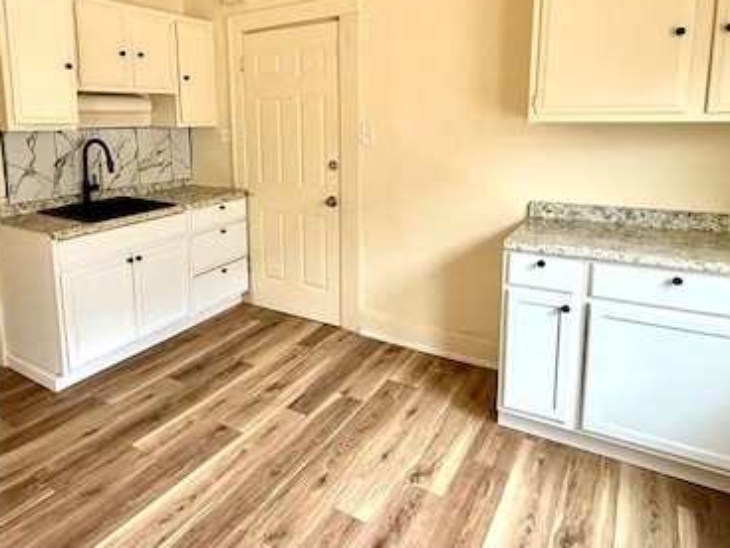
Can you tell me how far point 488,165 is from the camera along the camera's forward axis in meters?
2.84

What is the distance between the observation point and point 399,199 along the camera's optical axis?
3.15 m

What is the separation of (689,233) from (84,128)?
3.31m

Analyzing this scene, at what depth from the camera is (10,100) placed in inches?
94.3

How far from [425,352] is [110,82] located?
2.49m

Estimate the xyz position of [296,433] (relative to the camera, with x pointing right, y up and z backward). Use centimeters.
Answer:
(-33, -71, -251)

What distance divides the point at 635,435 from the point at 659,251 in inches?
29.5

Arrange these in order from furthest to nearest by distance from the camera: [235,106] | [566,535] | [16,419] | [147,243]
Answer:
1. [235,106]
2. [147,243]
3. [16,419]
4. [566,535]

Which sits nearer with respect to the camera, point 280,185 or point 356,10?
point 356,10

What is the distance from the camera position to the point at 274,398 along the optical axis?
278cm

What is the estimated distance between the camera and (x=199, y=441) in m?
2.42

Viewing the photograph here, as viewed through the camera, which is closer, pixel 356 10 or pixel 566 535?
pixel 566 535

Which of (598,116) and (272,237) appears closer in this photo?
(598,116)

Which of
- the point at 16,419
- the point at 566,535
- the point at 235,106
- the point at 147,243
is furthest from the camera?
the point at 235,106

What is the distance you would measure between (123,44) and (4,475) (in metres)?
2.31

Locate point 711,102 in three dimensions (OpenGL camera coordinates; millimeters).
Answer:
(1323, 682, -2111)

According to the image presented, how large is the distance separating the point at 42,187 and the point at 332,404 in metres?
2.12

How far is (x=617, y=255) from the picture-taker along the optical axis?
2158 millimetres

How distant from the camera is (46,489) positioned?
209 centimetres

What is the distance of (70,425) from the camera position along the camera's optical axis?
2.47 metres

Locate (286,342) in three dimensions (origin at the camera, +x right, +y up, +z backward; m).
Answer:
(-0.52, -0.41, -3.39)

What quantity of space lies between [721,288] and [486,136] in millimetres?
1247

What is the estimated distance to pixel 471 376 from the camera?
3.09 metres
